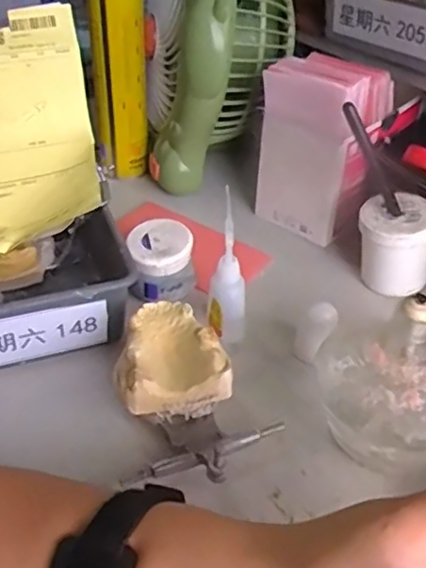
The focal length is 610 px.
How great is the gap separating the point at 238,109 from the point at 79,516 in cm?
41.6

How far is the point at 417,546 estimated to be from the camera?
220 millimetres

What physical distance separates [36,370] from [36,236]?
0.107m

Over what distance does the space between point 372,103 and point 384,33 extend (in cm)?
7.8

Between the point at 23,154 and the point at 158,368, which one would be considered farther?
the point at 23,154

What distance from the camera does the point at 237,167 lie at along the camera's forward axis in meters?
0.705

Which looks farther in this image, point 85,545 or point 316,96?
point 316,96

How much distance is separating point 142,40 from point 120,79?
0.141 feet

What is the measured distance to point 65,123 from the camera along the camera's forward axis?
505mm

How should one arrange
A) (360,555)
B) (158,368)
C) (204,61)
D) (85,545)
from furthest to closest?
(204,61)
(158,368)
(85,545)
(360,555)

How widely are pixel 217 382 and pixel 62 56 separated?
12.10 inches

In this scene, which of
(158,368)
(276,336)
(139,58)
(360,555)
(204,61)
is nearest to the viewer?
(360,555)

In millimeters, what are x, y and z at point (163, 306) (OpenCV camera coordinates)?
(-33, 15, 409)

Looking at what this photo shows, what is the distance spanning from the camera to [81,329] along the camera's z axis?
1.398 feet

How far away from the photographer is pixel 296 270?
597 mm

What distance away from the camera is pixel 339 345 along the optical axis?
390 millimetres

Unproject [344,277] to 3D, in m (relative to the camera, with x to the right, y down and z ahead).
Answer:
(0.116, -0.007, 0.552)

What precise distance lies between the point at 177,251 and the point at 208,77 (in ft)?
0.557

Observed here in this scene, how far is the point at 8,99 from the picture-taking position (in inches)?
19.05

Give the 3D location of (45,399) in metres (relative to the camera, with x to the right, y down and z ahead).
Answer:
(-0.112, 0.077, 0.409)

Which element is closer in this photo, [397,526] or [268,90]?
[397,526]

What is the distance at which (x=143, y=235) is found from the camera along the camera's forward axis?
1.567 feet

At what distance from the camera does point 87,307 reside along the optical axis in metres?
0.414
